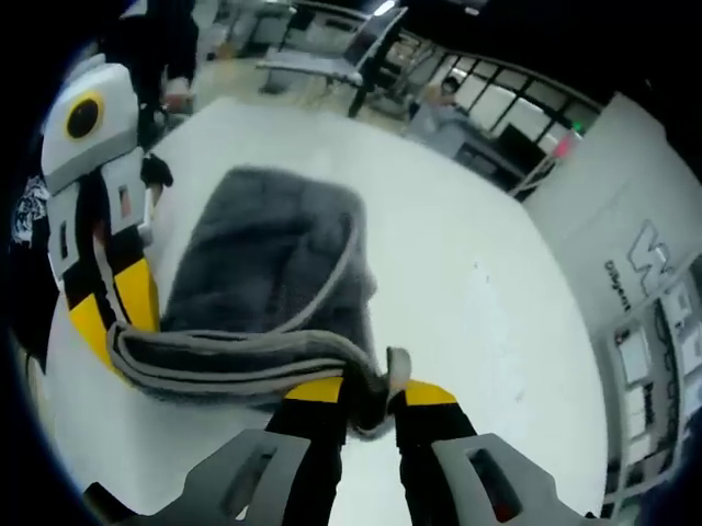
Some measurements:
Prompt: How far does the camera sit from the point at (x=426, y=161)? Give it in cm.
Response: 57.6 centimetres

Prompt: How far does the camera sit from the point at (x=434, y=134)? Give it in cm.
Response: 204.3 centimetres

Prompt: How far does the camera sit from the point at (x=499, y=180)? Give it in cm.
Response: 219.5 centimetres

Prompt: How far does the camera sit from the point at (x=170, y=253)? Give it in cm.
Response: 17.5 centimetres

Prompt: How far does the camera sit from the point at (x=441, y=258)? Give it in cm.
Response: 34.3 centimetres

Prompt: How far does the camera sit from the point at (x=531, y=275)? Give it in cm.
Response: 48.3 centimetres

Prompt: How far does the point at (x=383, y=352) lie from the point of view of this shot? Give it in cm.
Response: 21.8 centimetres

